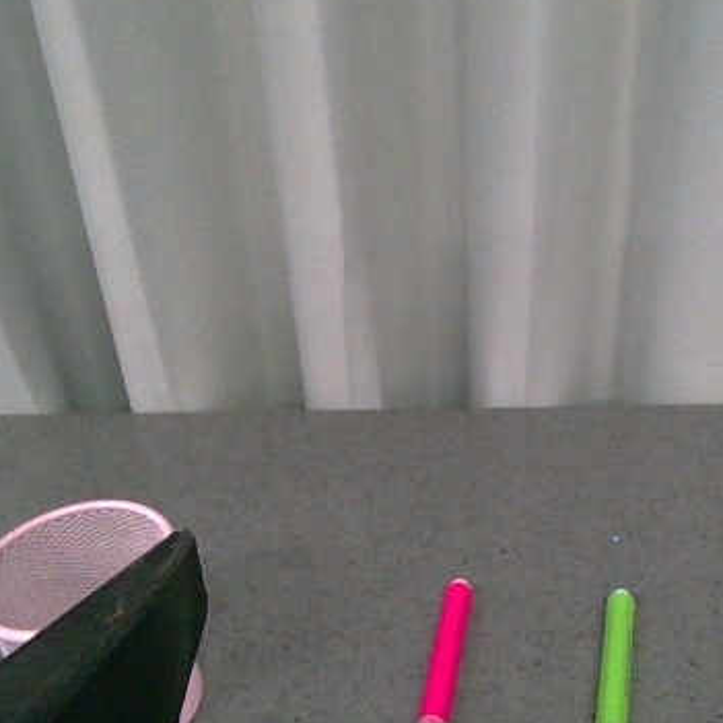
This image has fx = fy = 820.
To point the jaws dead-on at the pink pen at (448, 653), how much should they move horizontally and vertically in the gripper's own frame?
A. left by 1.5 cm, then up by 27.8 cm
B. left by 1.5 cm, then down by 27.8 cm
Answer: B.
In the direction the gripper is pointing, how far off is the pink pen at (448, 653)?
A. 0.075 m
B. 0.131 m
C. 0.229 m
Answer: C.
